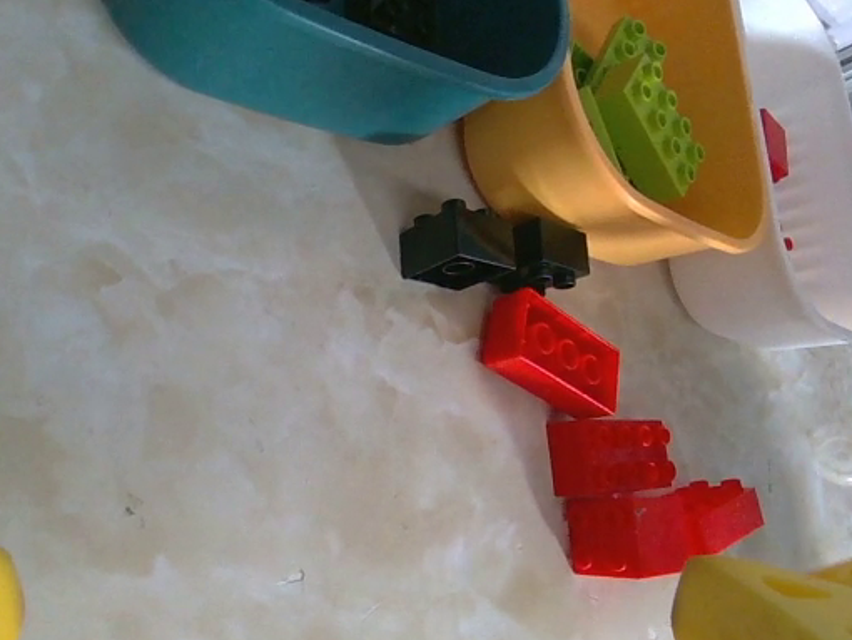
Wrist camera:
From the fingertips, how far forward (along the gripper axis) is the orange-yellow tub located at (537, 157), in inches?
Roughly 7.7 in.
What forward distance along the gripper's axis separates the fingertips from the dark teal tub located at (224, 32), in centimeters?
Roughly 12.9 cm.
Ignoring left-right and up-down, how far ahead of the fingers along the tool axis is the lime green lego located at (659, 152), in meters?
Roughly 0.246 m.
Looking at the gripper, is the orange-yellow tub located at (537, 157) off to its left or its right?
Right.
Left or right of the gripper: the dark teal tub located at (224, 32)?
Left.
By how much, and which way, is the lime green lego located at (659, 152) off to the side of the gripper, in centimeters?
14.6 cm to the right.
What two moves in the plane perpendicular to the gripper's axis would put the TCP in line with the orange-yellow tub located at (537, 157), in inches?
2.9 in to the right / 1.0 in up.
